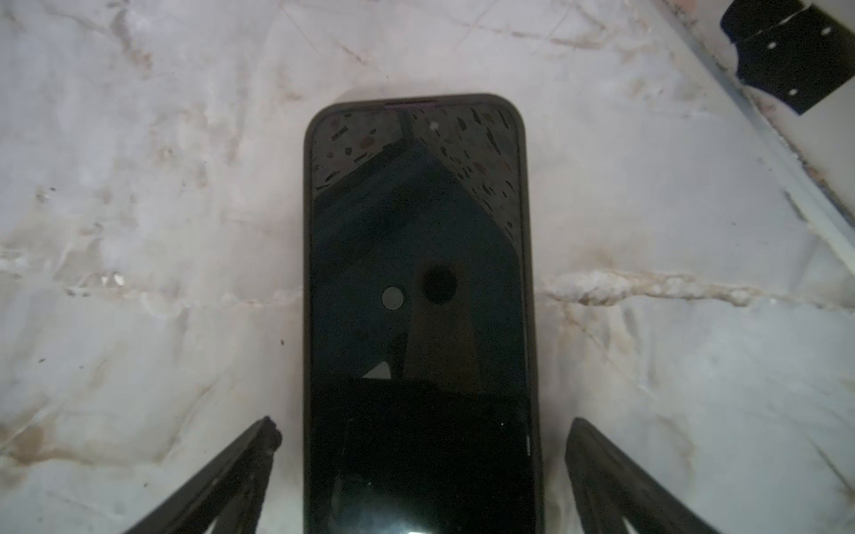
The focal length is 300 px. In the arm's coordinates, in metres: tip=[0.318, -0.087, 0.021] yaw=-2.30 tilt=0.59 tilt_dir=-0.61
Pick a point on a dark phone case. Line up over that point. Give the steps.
Dark phone case: at (461, 99)
Where the gripper would land: (417, 434)
Offset right in the picture ≈ 0.016 m
Offset up in the picture ≈ 0.103 m
Picture right, in the arm's axes = (cos(yaw), sin(yaw)) = (cos(-2.30), sin(-2.30)) = (-0.666, -0.746)
Picture up, in the arm's axes = (-sin(yaw), cos(yaw)) = (0.746, -0.666)
Move = offset right × picture right + offset up × picture up = 0.016 × (-0.666, -0.746) + 0.103 × (0.746, -0.666) = (0.066, -0.081) m
Target = tip + move = (0.318, -0.087) + (0.066, -0.081) = (0.384, -0.168) m
Length of the move = √(0.066² + (-0.081)²) = 0.104 m
Lined up before the move (within 0.02 m)? 0.104 ≥ 0.02, so no
